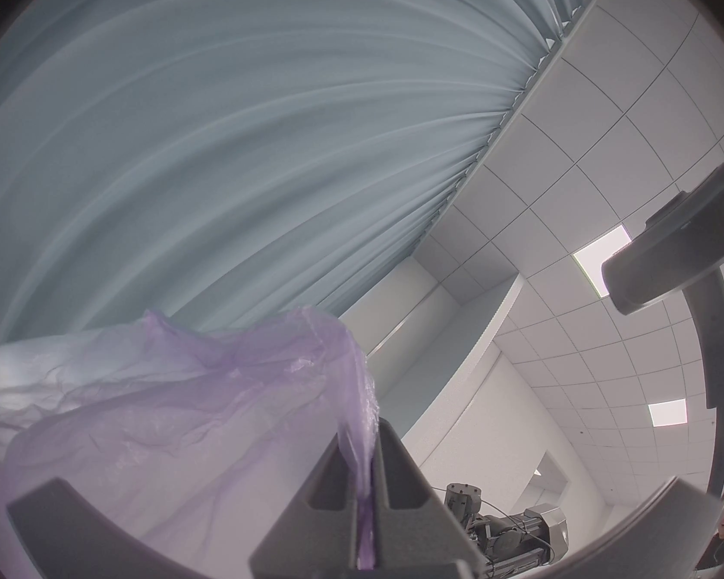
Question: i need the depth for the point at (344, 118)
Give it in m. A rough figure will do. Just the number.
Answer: 0.5

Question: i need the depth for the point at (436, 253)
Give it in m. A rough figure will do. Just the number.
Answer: 2.9

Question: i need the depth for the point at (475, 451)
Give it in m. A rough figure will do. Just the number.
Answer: 2.3

